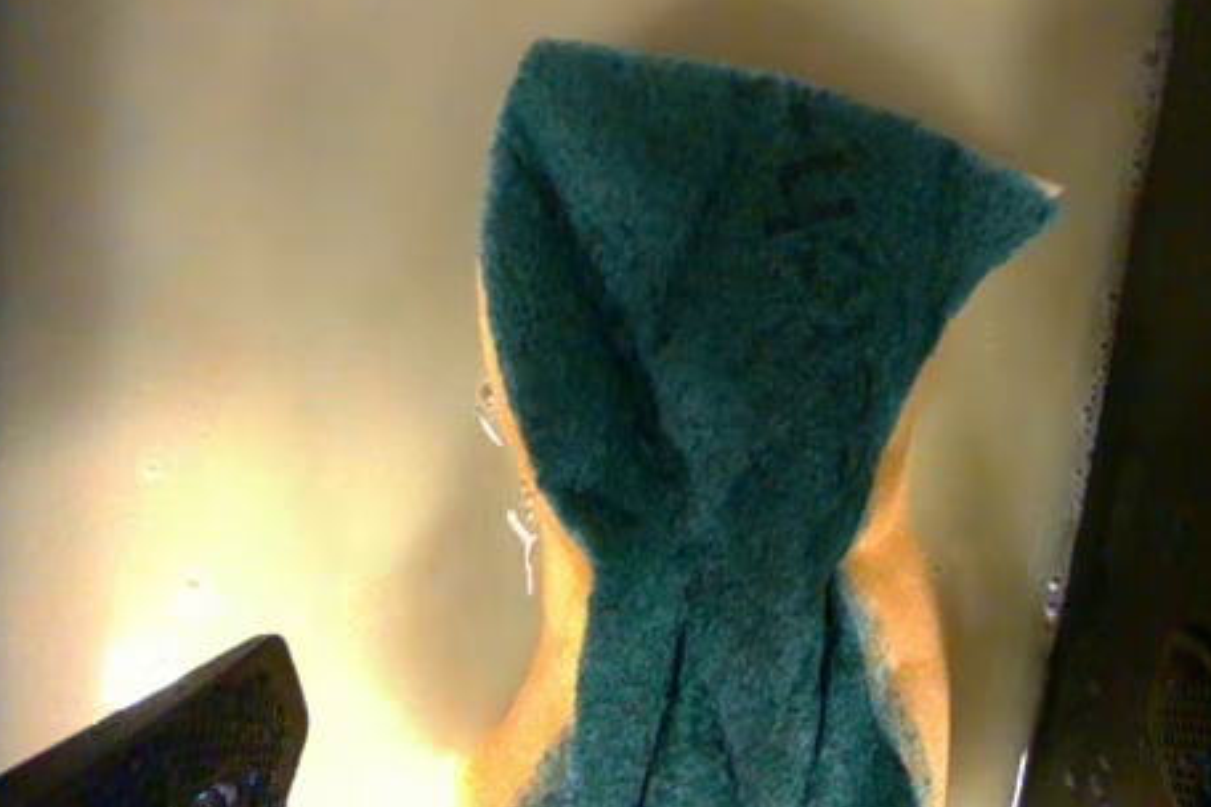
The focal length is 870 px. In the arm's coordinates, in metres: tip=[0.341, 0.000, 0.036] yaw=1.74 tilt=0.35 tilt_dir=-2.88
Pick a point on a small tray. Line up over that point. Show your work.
Small tray: pixel (229, 293)
Going straight down, the gripper lands at: (724, 667)
Error right in the image: about -0.078 m
Error up in the image: about 0.041 m
Image right, in the arm's axes = (cos(yaw), sin(yaw)) = (cos(1.74), sin(1.74)) = (-0.168, 0.986)
Image up, in the arm's axes = (-sin(yaw), cos(yaw)) = (-0.986, -0.168)
Move = error right * image right + error up * image up = -0.078 * (-0.168, 0.986) + 0.041 * (-0.986, -0.168) = (-0.027, -0.084) m
Goal = tip + move = (0.341, 0.000) + (-0.027, -0.084) = (0.314, -0.084) m
Length of the move = sqrt((-0.027)^2 + (-0.084)^2) = 0.088 m
Lined up already (within 0.02 m)? 0.088 >= 0.02, so no
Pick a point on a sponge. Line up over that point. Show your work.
Sponge: pixel (731, 372)
Going straight down, the gripper lands at: (724, 667)
Error right in the image: about 0.001 m
Error up in the image: about 0.033 m
Image right, in the arm's axes = (cos(yaw), sin(yaw)) = (cos(1.74), sin(1.74)) = (-0.168, 0.986)
Image up, in the arm's axes = (-sin(yaw), cos(yaw)) = (-0.986, -0.168)
Move = error right * image right + error up * image up = 0.001 * (-0.168, 0.986) + 0.033 * (-0.986, -0.168) = (-0.033, -0.005) m
Goal = tip + move = (0.341, 0.000) + (-0.033, -0.005) = (0.308, -0.005) m
Length of the move = sqrt((-0.033)^2 + (-0.005)^2) = 0.033 m
Lined up already (within 0.02 m)? 0.033 >= 0.02, so no
